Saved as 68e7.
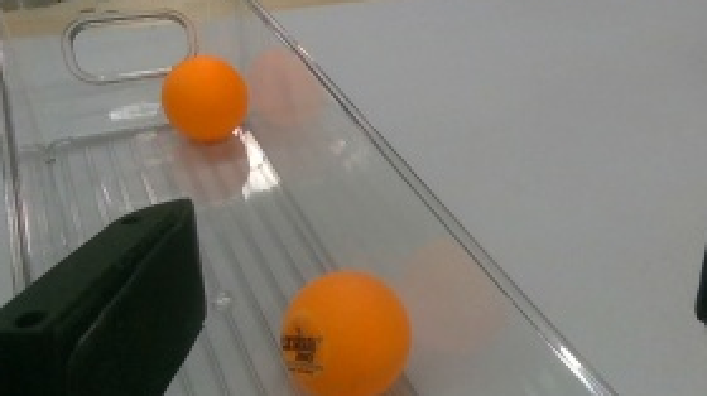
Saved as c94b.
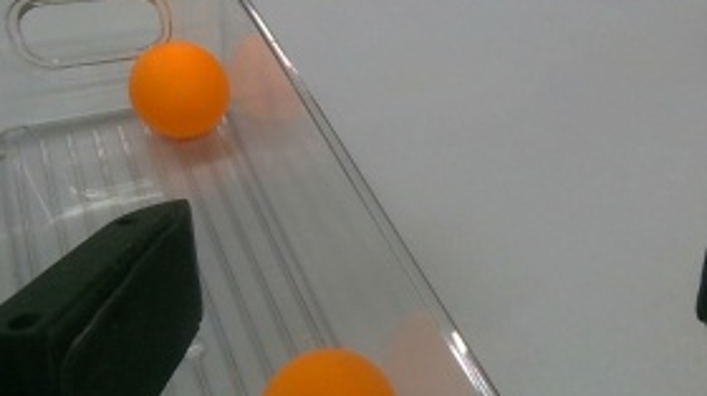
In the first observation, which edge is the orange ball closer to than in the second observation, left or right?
right

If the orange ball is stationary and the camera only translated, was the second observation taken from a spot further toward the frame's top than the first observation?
no

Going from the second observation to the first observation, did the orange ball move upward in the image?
no

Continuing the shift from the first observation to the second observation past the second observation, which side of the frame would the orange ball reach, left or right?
left

